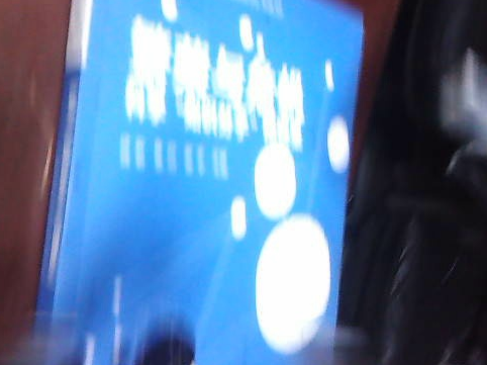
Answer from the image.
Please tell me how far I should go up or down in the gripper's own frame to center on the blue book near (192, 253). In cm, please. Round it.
You'd move 6 cm down.

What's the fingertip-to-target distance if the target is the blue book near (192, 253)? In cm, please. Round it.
Around 10 cm to the blue book near (192, 253).

